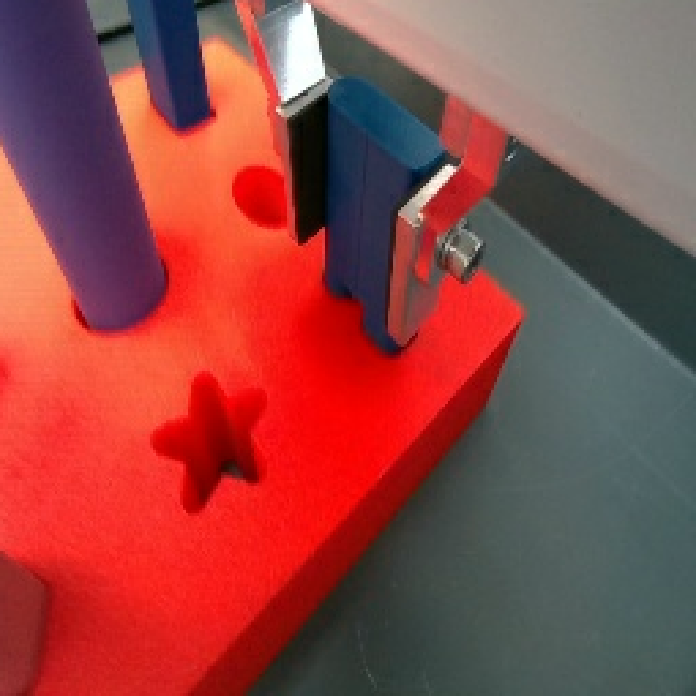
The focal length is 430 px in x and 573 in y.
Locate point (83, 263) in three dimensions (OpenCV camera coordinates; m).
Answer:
(-0.086, -0.021, 0.135)

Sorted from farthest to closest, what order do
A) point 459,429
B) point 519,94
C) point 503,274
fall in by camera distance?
1. point 503,274
2. point 459,429
3. point 519,94

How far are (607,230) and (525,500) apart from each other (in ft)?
0.421

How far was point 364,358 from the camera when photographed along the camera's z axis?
156mm

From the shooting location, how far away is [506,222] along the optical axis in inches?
10.74

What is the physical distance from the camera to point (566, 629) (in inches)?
6.40

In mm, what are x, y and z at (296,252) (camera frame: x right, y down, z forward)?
(-22, -30, 179)

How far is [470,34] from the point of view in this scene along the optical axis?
6.8cm

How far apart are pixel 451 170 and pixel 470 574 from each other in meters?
0.119

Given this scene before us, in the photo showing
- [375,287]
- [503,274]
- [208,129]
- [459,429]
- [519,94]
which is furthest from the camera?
[503,274]

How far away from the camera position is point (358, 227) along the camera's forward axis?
0.149 meters

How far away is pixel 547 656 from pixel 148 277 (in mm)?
180

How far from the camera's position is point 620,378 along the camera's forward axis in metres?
0.220

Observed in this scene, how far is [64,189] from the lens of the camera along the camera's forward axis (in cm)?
11.9

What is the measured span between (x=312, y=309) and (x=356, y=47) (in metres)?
0.230

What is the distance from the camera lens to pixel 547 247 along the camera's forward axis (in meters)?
0.262

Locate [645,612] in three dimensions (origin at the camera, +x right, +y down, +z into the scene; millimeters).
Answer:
(116, 77, 167)

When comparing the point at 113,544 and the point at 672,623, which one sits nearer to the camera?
the point at 113,544

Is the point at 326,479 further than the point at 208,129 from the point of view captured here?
No

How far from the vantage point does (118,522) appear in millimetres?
123

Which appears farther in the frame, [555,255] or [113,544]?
[555,255]

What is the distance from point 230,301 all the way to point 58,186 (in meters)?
0.063

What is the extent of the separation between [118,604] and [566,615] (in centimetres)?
15.7
